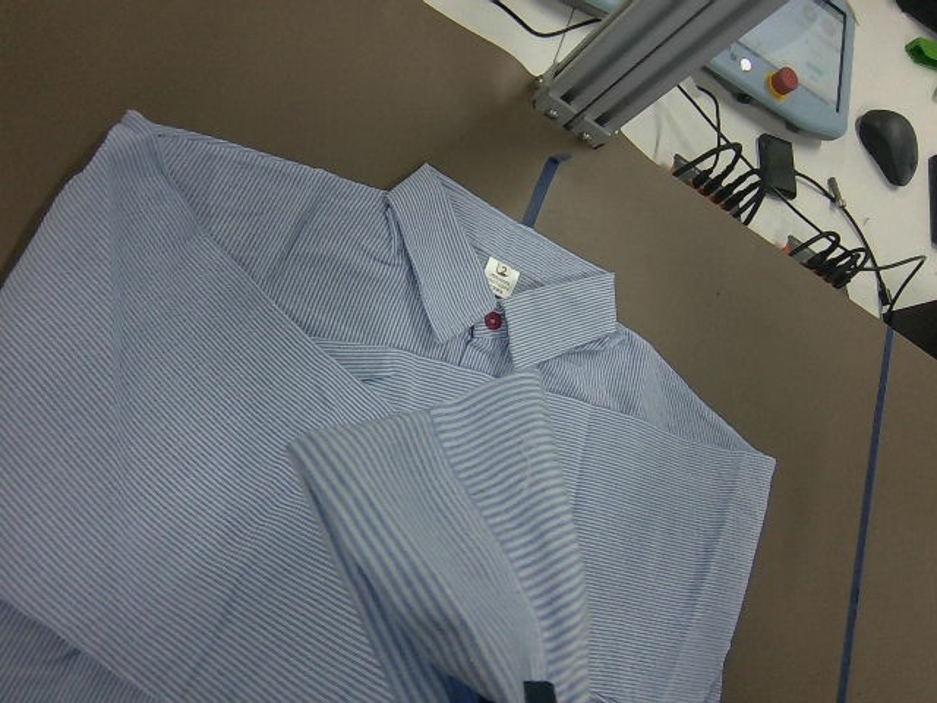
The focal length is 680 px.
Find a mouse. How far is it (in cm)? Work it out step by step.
Location: (886, 132)
Endpoints: (870, 110), (914, 173)
Size in the image = √((914 − 870)² + (173 − 110)²) = 77 px
Real size ≈ 10.3 cm
Distance = focal length × real size ÷ size in the image = 680 × 10.3 ÷ 77 = 91.0 cm
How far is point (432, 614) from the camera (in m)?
0.157
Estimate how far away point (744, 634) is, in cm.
51.6
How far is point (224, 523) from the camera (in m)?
0.368
